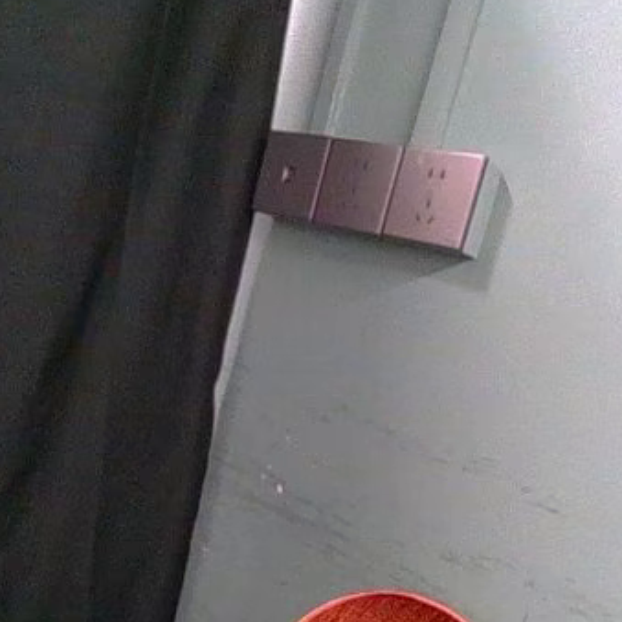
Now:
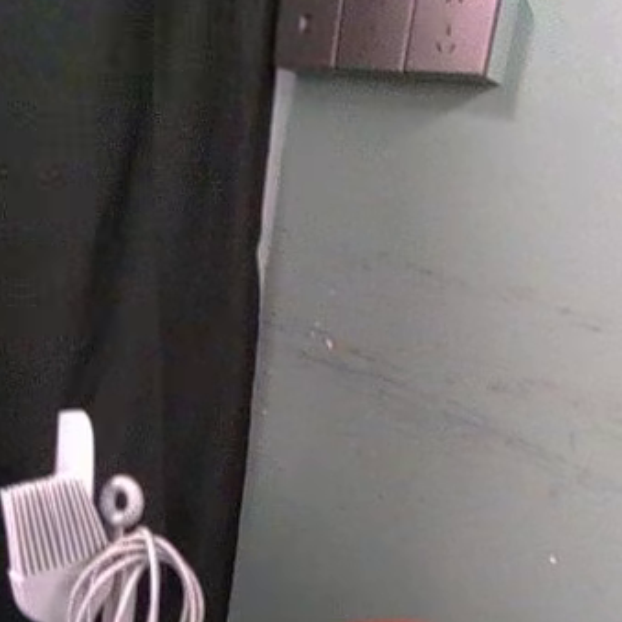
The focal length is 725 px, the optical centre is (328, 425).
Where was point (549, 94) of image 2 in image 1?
[522, 275]
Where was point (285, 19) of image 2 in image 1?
[268, 167]
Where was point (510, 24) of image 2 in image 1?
[489, 205]
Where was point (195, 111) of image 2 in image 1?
[168, 242]
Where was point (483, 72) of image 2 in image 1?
[459, 246]
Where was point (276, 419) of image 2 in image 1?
[214, 559]
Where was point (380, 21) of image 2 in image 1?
[363, 183]
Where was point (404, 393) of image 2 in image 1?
[353, 551]
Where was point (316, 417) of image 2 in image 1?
[257, 563]
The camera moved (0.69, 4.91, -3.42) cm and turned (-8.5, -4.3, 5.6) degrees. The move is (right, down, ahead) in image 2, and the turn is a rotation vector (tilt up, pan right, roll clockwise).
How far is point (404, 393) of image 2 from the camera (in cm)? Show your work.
Match in image 1: (353, 551)
Lens distortion: small
Corrected for the turn = (353, 551) rotated by (8.5, 4.3, -5.6) degrees = (414, 437)
Shift in y = 437 - 393 = 44 px
Pixels from centre = 437 - 425 = 12 px
Depth = (focal length · move down - pixels from centre · move ahead) / shift = (725 · 4.91 - 12 · (-3.42)) / 44 = (3559.75 - (-41.04)) / 44 = 3600.79 / 44 = 81.8 cm
